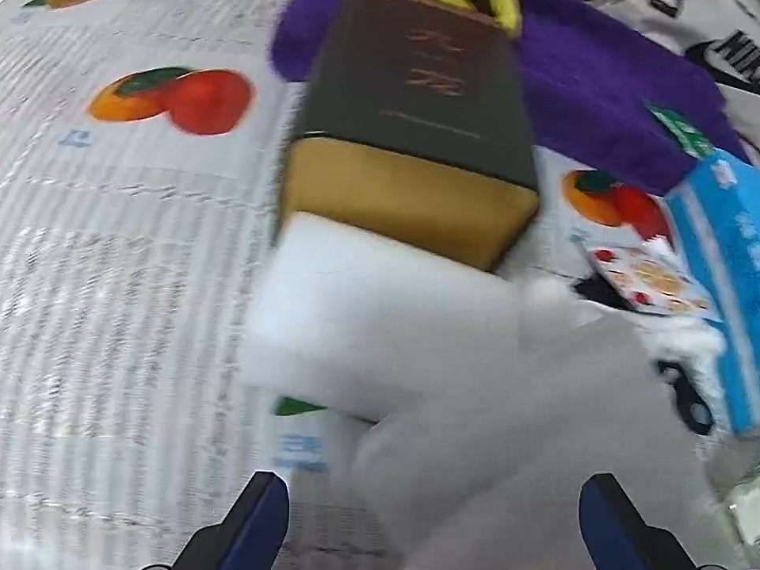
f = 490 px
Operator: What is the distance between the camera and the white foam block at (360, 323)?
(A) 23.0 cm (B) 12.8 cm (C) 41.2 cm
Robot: B
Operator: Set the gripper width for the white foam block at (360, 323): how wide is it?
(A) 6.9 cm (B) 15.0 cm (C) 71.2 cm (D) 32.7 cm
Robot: A
